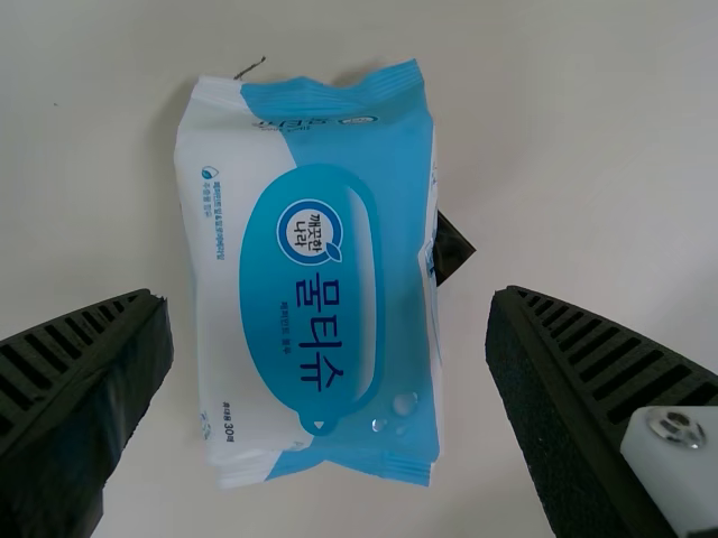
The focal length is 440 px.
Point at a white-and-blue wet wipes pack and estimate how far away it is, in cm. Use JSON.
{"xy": [307, 176], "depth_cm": 12.6}
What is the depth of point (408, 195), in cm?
12.9
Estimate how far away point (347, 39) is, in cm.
16.5
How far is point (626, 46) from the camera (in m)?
0.167
